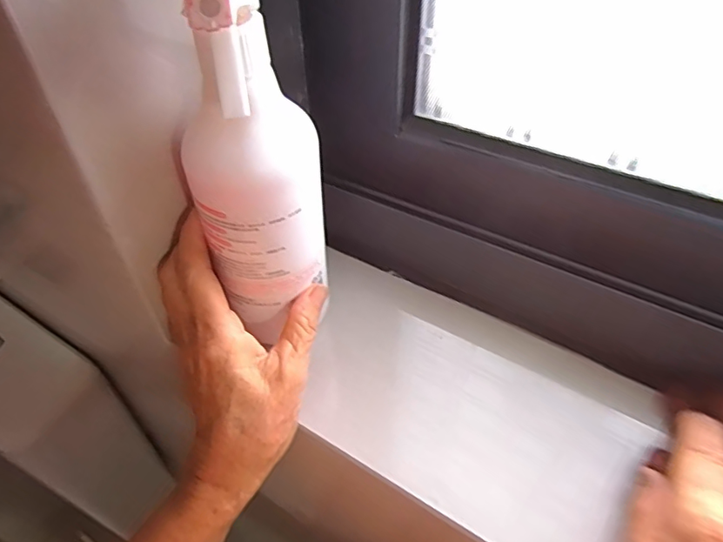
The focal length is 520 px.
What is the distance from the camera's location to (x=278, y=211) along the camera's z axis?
0.804 feet

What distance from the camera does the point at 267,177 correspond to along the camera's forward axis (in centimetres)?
23.2

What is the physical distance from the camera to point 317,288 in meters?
0.30

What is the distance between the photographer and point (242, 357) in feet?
0.87

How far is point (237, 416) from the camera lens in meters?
0.26

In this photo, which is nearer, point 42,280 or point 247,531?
point 42,280

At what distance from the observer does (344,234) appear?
1.153 feet

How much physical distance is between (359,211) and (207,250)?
0.380 ft

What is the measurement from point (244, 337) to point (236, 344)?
0.033 feet

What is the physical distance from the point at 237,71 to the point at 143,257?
146mm

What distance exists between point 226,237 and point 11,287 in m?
0.49

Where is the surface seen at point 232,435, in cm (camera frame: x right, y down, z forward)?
(-6.7, 8.2, 26.4)

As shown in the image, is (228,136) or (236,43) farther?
(228,136)

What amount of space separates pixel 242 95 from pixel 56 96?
0.278 feet

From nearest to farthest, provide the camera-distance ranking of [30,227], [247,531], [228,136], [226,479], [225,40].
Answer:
[225,40]
[228,136]
[226,479]
[30,227]
[247,531]

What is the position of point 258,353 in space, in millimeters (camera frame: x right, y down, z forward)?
(-57, 44, 281)

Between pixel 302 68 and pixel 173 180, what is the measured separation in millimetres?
101

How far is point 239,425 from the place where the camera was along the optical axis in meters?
0.26

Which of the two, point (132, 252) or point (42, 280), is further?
point (42, 280)

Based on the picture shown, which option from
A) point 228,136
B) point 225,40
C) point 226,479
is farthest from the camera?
point 226,479

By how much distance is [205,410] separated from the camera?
0.876 feet

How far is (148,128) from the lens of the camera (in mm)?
249

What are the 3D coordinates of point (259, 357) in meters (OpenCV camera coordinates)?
(-0.057, 0.046, 0.281)
